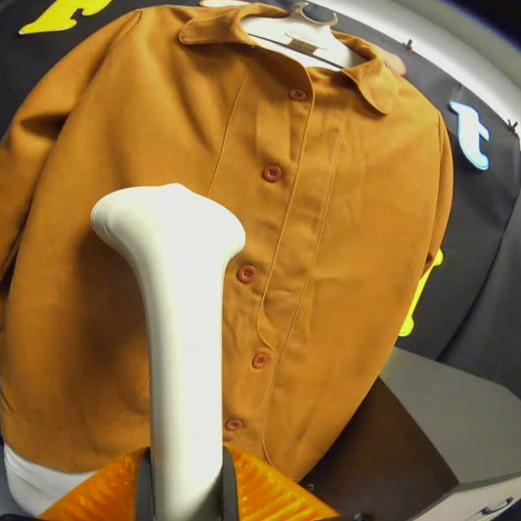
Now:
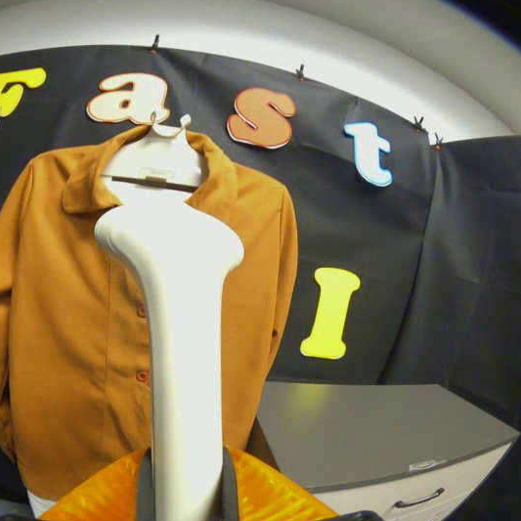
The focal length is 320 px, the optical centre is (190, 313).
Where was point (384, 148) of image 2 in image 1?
[484, 135]
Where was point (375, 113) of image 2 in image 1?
[476, 103]
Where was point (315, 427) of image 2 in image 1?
[438, 406]
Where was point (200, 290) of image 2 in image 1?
moved
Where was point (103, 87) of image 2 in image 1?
[207, 2]
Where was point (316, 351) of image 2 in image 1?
hidden
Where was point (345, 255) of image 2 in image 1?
hidden
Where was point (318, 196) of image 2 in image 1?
hidden
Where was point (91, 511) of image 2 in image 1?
on the gripper
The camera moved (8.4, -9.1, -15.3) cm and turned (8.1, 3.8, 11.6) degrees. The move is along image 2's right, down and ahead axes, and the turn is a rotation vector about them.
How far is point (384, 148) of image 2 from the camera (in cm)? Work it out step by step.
In image 1: (484, 135)
Lens distortion: too large to triangulate
Estimated depth ≈ 79.5 cm
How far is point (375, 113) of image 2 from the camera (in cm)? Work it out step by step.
In image 1: (476, 103)
Lens distortion: too large to triangulate
Estimated depth ≈ 77.8 cm
